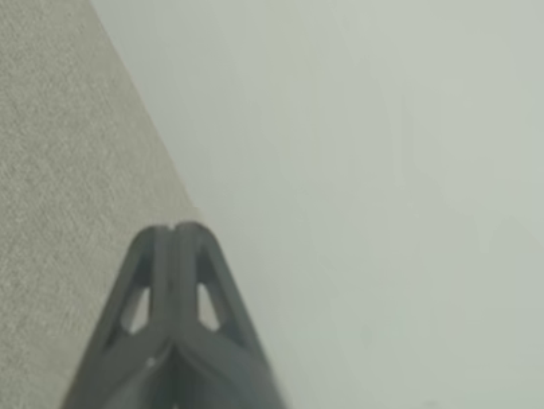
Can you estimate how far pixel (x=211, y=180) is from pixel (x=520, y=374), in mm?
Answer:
480 millimetres
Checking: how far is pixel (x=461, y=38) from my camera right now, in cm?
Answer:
62.0 centimetres
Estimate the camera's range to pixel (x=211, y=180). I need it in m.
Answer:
0.705 metres
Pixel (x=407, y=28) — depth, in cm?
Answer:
61.3 centimetres
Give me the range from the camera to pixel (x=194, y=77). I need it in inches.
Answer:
25.1 inches
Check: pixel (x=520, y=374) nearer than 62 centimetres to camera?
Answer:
No
